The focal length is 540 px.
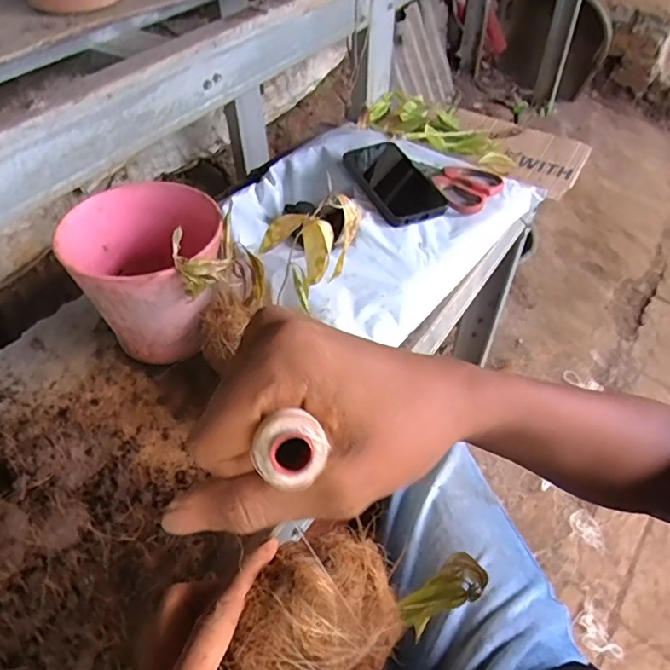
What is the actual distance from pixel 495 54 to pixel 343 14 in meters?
1.657

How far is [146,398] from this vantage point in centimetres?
56.1

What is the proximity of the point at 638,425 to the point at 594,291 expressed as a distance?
54.66 inches

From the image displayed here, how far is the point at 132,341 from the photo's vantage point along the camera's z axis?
560 millimetres

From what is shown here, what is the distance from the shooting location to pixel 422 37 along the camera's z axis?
1.895 metres

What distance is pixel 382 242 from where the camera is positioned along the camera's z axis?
2.091 feet

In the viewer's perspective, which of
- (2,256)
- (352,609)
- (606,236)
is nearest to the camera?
(352,609)

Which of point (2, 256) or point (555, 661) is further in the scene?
point (2, 256)

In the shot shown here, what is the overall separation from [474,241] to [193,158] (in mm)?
772

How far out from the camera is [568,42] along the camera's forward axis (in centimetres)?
182.9

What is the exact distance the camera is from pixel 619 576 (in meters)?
1.047

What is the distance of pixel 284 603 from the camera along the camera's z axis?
0.240m

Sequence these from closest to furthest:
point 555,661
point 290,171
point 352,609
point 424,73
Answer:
point 352,609, point 555,661, point 290,171, point 424,73

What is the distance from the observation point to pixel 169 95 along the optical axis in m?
0.563

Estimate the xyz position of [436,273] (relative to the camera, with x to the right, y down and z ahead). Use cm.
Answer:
(12.2, -7.4, 64.3)

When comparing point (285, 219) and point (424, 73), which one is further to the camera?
point (424, 73)

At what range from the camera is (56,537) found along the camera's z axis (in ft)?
1.432

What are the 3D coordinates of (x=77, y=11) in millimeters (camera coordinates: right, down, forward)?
(-305, -382, 636)

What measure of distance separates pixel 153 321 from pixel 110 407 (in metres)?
0.106

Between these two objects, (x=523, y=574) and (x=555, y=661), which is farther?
(x=523, y=574)

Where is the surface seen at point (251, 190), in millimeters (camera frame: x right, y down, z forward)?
(-116, -201, 750)

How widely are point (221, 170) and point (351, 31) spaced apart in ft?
1.846

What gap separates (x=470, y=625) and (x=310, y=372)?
416 mm
